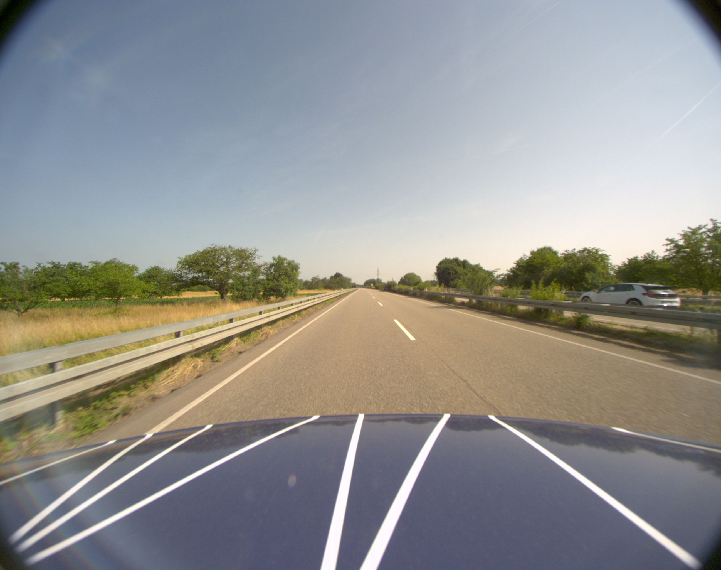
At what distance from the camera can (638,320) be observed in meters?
6.30

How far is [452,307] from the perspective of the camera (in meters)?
17.1

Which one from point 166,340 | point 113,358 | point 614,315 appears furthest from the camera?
point 614,315

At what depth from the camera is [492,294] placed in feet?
50.2

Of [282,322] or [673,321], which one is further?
[282,322]

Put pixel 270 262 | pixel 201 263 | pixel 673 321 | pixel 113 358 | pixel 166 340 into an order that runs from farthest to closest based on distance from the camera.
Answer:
pixel 201 263 → pixel 270 262 → pixel 673 321 → pixel 166 340 → pixel 113 358

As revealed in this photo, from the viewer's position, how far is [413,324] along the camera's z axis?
10.5m

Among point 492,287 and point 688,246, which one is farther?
point 688,246

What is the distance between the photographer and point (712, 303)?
1048 cm

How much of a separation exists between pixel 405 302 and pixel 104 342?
18.3m

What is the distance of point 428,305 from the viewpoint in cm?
1867

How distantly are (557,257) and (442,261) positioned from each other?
39638 mm

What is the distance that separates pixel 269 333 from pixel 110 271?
24796 millimetres

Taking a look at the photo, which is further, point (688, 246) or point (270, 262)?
point (270, 262)

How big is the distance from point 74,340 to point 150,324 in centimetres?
428

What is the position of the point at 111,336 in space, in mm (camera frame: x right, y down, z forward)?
(-11542, 2231, 11663)

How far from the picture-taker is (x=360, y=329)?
9597 millimetres

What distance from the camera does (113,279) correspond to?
22430 millimetres

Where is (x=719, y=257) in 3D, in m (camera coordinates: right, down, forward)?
(29.84, -2.57, 21.15)

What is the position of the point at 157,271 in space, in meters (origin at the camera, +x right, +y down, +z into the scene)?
(-47.00, -3.75, 58.15)

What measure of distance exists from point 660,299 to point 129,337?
84.9 feet

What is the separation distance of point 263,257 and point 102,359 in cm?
3790

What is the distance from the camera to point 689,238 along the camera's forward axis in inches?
908
